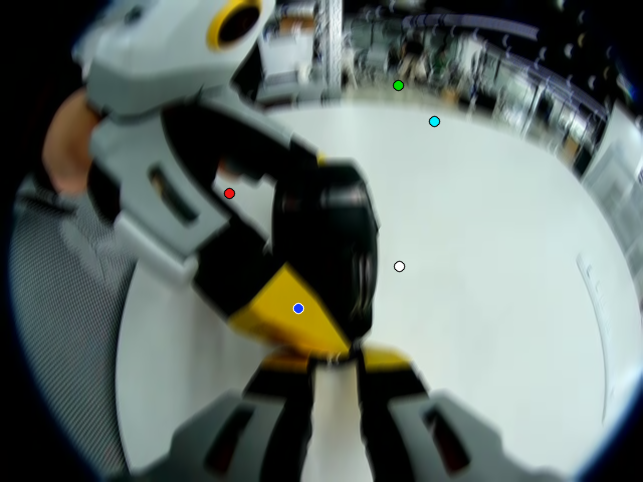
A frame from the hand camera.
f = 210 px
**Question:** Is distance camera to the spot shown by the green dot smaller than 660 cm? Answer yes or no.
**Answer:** Yes.

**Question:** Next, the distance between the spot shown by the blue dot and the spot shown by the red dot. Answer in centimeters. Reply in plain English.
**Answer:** 19.4 cm or so.

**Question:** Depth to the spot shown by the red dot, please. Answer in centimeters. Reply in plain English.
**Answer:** It's roughly 21.5 cm from the lens.

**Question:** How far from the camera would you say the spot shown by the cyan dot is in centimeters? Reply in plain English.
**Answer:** Close to 34.9 cm.

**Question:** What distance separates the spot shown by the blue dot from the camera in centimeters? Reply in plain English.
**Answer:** It's roughly 7.1 cm from the lens.

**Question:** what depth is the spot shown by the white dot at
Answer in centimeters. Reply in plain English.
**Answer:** Approximately 15.7 cm.

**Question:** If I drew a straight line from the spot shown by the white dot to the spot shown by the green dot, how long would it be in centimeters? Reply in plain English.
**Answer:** They're about 471.0 cm apart.

